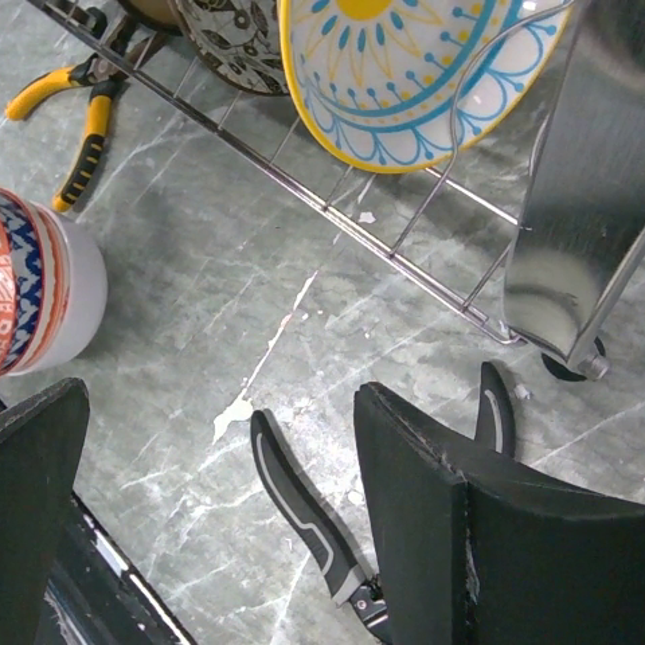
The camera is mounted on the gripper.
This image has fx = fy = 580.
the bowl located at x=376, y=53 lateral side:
Right
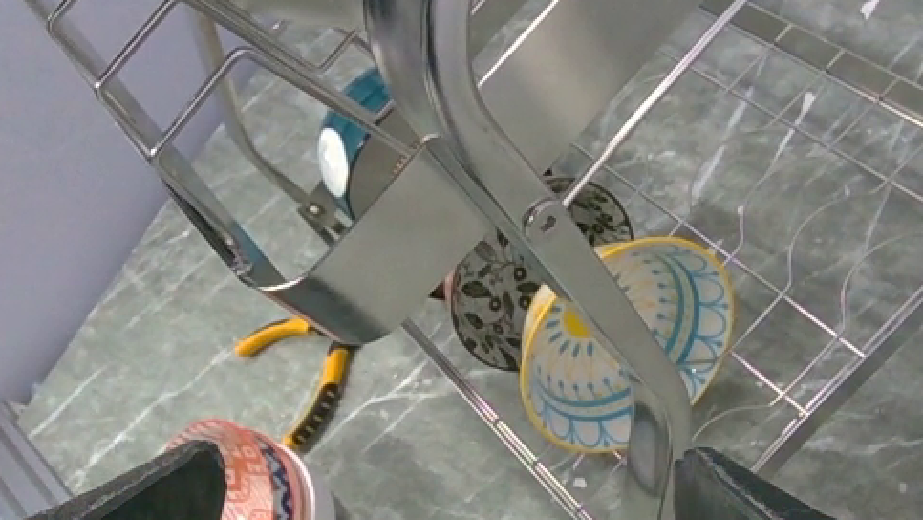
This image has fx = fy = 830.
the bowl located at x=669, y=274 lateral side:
Right
